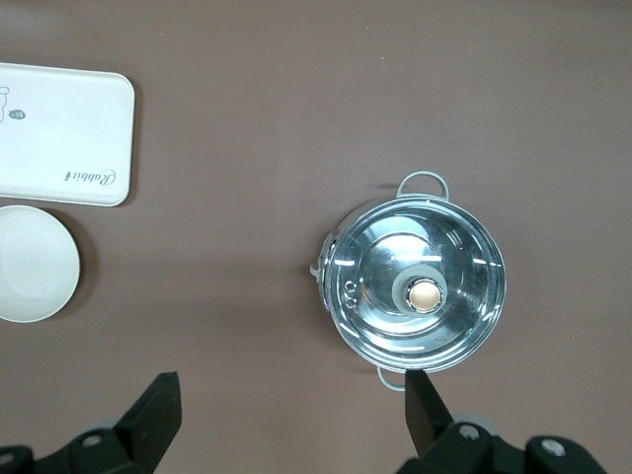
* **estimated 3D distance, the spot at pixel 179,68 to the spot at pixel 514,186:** 23.2 in
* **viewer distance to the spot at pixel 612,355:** 25.4 in
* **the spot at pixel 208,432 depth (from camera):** 26.5 in
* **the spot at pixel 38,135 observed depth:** 25.3 in
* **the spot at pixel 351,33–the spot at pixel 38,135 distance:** 21.8 in
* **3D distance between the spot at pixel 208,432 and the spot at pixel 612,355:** 28.0 in
